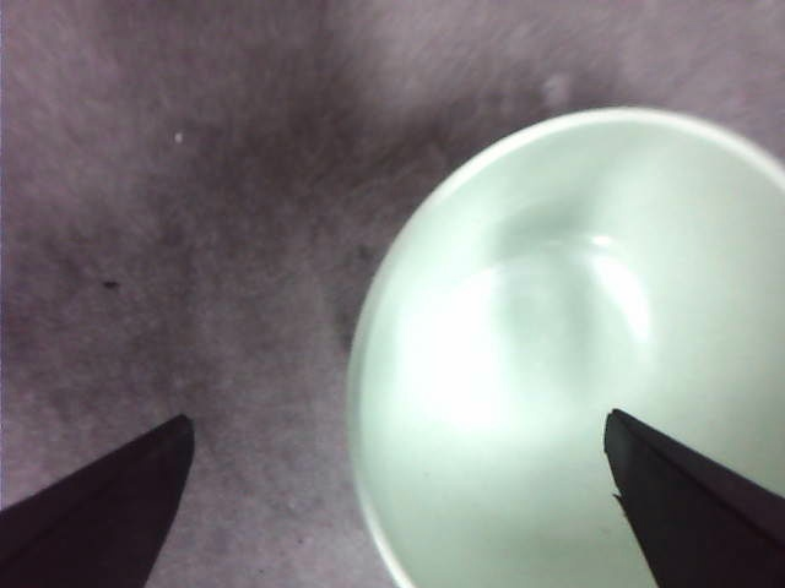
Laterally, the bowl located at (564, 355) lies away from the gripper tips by 52 millimetres to the right.
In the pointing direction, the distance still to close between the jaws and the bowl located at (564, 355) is 59 millimetres.
